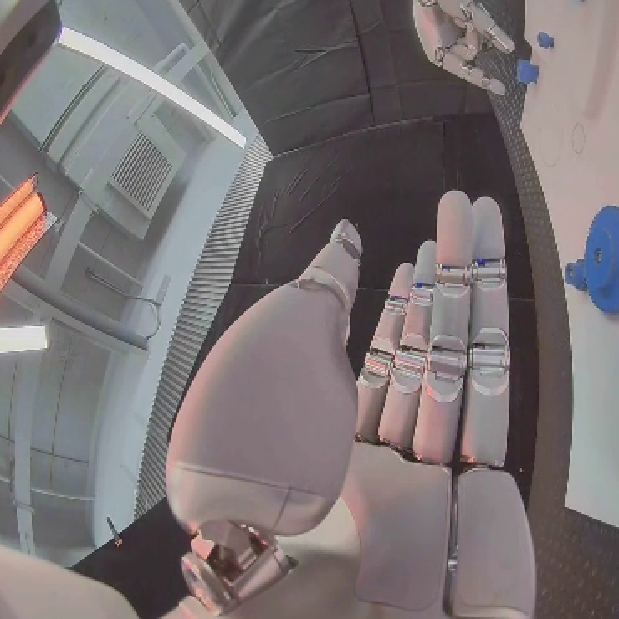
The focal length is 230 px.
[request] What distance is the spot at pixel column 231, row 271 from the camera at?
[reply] 1.231m
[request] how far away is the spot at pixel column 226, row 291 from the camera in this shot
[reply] 1.208m
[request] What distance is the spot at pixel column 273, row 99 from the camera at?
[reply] 1.032m
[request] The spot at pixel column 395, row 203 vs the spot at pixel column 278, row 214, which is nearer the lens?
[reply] the spot at pixel column 395, row 203
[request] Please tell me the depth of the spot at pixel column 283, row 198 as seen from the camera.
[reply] 1.178m
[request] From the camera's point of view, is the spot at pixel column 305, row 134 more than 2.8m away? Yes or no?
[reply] no
